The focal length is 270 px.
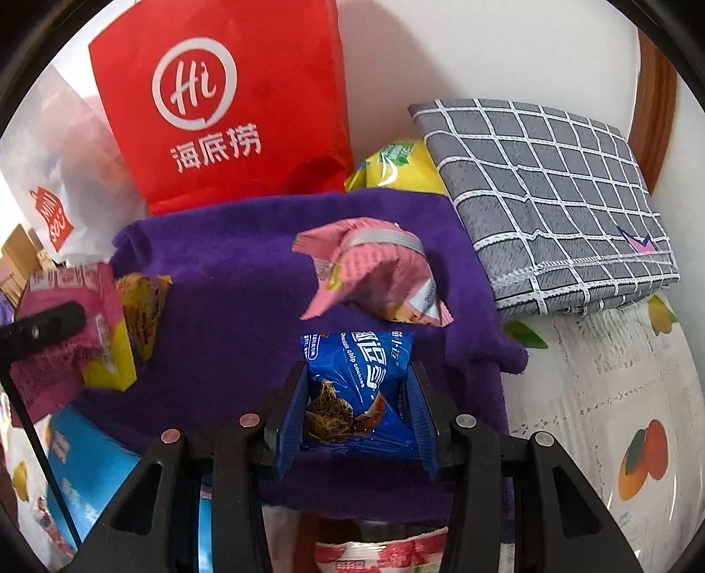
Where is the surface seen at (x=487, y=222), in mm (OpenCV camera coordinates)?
(87, -52, 162)

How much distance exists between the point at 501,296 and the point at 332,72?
0.19m

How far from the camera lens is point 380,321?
166 mm

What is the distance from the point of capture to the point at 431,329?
15.8 cm

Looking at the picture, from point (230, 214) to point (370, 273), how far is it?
0.17 metres

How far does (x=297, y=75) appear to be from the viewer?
14.1 cm

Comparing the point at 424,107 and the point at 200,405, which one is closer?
the point at 200,405

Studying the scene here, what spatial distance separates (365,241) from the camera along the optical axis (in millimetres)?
128

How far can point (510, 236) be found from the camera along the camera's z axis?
0.508 ft

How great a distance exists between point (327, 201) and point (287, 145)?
2.31 inches

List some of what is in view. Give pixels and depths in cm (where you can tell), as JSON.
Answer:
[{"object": "red-and-white packet", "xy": [379, 556]}, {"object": "red paper bag", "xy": [229, 102], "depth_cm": 15.0}, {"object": "folded grey checked cloth", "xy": [547, 199], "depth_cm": 18.3}, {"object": "blue cookie packet", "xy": [359, 392], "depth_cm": 10.2}, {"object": "fruit-print tabletop cover", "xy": [617, 397]}]

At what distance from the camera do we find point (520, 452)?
63 mm

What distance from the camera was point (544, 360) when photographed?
0.14 m

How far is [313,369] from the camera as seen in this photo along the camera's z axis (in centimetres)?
10.8

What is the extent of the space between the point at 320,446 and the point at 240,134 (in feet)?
0.73

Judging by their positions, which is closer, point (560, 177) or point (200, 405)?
point (200, 405)

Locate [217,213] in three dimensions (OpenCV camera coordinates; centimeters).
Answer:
(-13.0, -8.0, 21.9)

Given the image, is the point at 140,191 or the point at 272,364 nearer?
the point at 272,364
